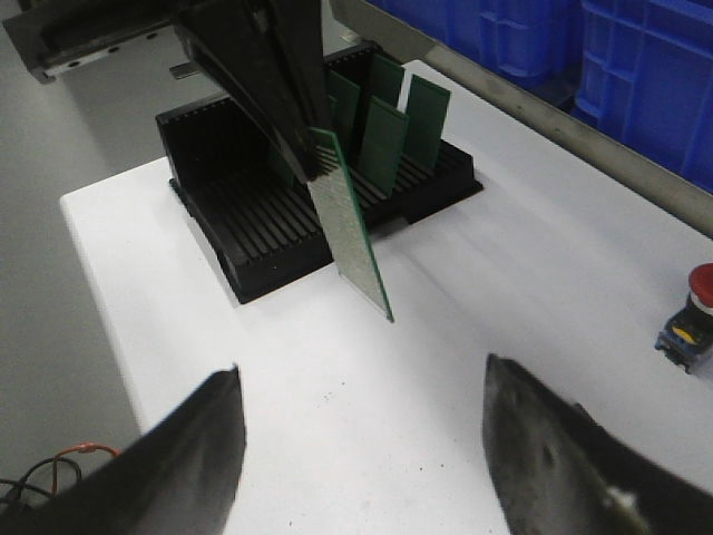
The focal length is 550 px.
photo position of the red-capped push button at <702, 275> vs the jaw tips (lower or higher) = higher
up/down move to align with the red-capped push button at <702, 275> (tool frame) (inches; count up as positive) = -2.8
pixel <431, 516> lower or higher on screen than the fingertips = lower
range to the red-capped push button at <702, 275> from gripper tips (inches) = 13.3
